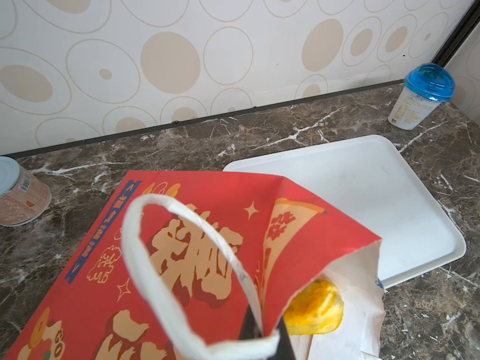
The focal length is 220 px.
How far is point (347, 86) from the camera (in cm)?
61.9
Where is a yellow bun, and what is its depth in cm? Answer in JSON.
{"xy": [326, 315], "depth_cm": 15.3}
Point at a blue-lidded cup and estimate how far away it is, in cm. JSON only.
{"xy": [428, 82], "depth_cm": 44.1}
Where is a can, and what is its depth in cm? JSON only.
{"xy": [15, 194], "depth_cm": 29.8}
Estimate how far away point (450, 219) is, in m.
0.406
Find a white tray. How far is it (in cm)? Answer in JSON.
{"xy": [355, 171], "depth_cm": 43.7}
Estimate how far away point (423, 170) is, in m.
0.463
